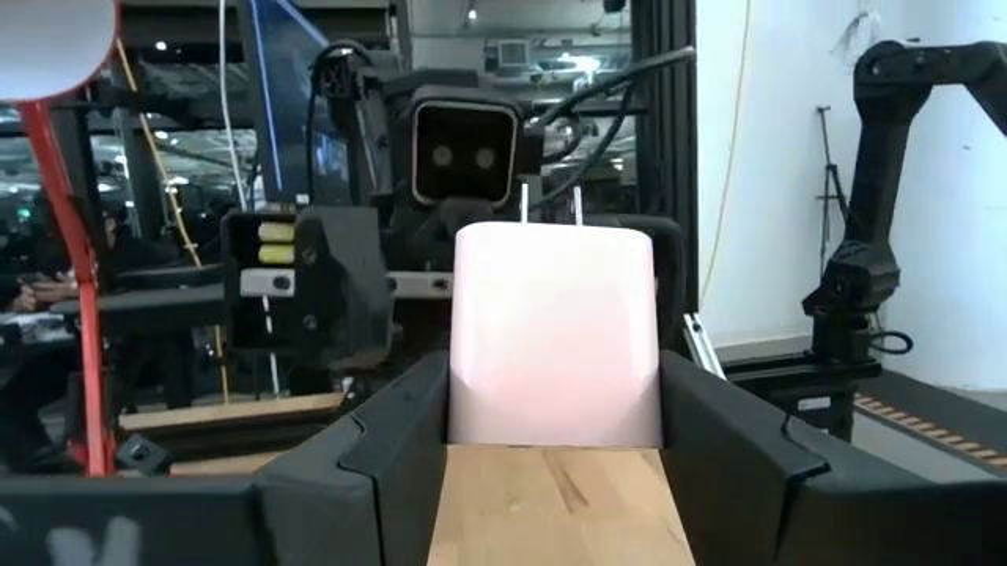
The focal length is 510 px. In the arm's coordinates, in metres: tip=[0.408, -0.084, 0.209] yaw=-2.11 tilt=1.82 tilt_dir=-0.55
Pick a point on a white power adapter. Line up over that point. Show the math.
White power adapter: at (554, 332)
Going straight down, the gripper lands: below the picture
Error right in the picture ≈ -0.001 m
Error up in the picture ≈ -0.016 m (measured in the arm's xy plane; from this camera angle, the point appears above the landing spot)
Picture right, in the arm's axes = (cos(yaw), sin(yaw)) = (cos(-2.11), sin(-2.11)) = (-0.513, -0.858)
Picture up, in the arm's axes = (-sin(yaw), cos(yaw)) = (0.858, -0.513)
Move = error right × picture right + error up × picture up = -0.001 × (-0.513, -0.858) + (-0.016) × (0.858, -0.513) = (-0.013, 0.009) m
Goal = tip + move = (0.408, -0.084) + (-0.013, 0.009) = (0.395, -0.075) m
Distance to move = √((-0.013)² + 0.009²) = 0.016 m
Lined up before moving (within 0.02 m)? 0.016 < 0.02, so yes
